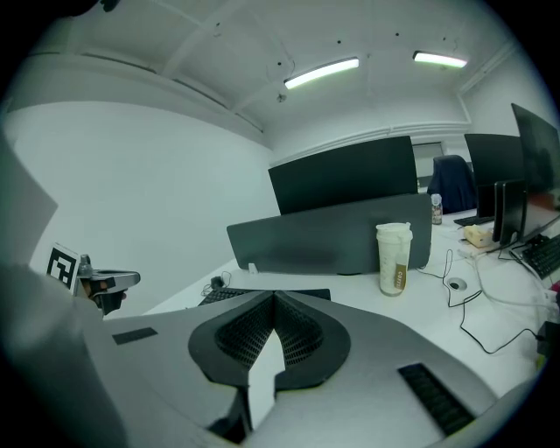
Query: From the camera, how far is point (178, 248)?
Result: 107.8 cm, roughly.
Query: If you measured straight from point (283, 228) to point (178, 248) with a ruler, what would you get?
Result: It's about 115.8 cm.
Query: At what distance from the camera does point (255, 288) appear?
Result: 49.4 cm.
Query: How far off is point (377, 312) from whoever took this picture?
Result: The depth is 24.8 cm.
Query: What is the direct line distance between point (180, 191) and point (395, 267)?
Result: My estimate is 164.8 cm.
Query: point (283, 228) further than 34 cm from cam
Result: Yep.
